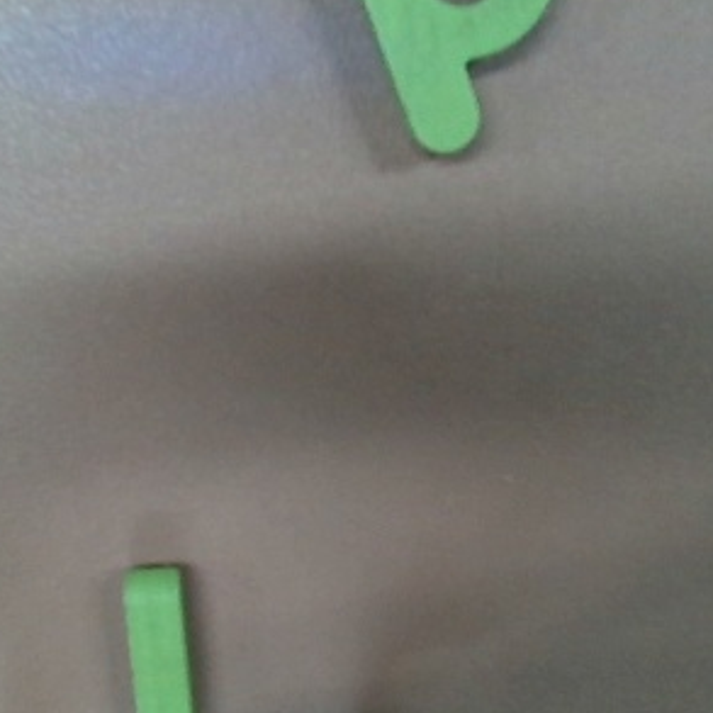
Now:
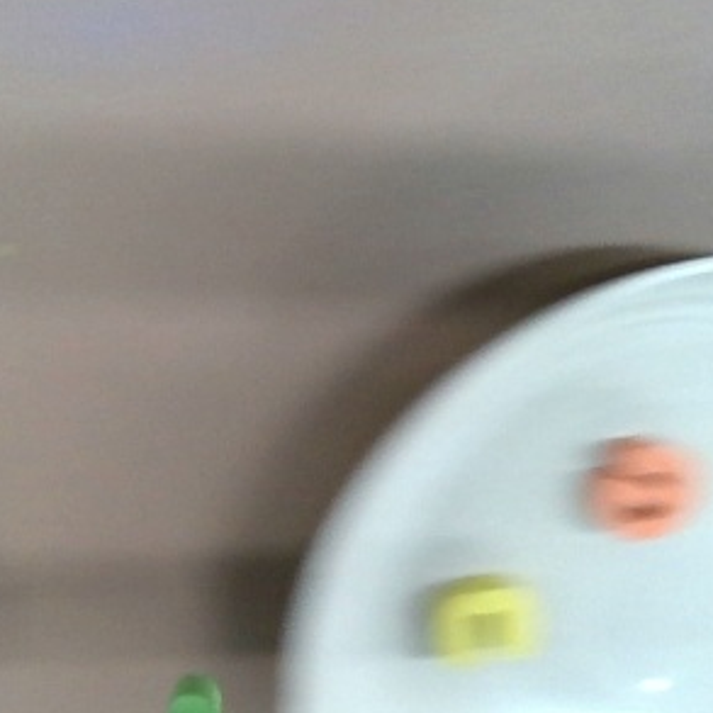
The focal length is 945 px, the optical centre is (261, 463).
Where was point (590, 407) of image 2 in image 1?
out of view
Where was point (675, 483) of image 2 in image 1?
out of view
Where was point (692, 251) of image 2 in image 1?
out of view
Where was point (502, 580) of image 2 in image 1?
out of view
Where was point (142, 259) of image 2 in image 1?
out of view
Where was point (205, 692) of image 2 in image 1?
moved
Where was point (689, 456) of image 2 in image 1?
out of view
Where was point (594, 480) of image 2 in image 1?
out of view
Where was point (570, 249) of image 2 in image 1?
out of view
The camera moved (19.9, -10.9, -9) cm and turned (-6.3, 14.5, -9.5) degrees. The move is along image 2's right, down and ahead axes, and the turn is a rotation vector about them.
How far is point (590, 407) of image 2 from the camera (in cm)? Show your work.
Same point in image 1: out of view, so can't triangulate
Depth ~ 23.0 cm
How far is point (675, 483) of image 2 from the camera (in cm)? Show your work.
Same point in image 1: out of view, so can't triangulate
Depth ~ 23.5 cm
